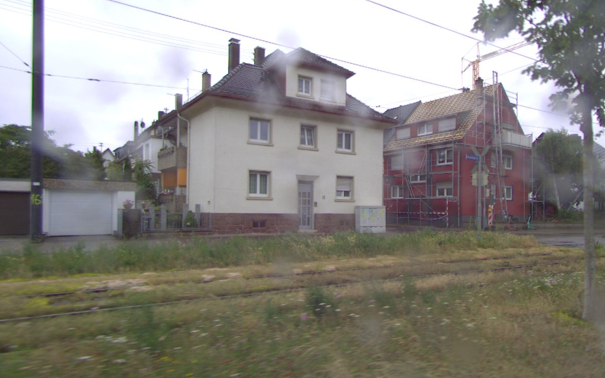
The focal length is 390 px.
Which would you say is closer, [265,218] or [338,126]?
[265,218]

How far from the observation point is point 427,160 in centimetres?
3349

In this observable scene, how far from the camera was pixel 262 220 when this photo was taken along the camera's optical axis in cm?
2100

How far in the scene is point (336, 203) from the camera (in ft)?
75.9

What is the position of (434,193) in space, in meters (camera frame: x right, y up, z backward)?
(11.43, -0.36, -33.28)

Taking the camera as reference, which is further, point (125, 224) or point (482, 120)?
point (482, 120)

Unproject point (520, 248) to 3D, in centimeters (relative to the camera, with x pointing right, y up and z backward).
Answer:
(810, -210, -1403)

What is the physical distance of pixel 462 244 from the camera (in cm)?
1465

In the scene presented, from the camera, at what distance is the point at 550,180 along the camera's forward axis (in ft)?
121

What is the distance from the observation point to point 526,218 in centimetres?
3148

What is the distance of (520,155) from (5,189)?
3916 cm

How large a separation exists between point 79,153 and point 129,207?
32.6 ft

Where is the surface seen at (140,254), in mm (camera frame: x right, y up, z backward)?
(-3988, -1562, -9701)

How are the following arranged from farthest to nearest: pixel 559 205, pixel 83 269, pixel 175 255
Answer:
pixel 559 205 → pixel 175 255 → pixel 83 269

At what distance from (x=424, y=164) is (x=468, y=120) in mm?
4966

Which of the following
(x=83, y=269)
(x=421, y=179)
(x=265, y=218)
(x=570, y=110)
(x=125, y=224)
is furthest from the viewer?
(x=421, y=179)

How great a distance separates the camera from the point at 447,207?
31.9m

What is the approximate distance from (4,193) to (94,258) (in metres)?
13.4

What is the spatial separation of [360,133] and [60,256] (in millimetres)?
18313

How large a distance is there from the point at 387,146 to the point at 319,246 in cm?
2721

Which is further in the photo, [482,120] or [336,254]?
[482,120]

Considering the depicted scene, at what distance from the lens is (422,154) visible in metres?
34.0

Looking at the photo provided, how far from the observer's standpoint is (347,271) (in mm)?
9014
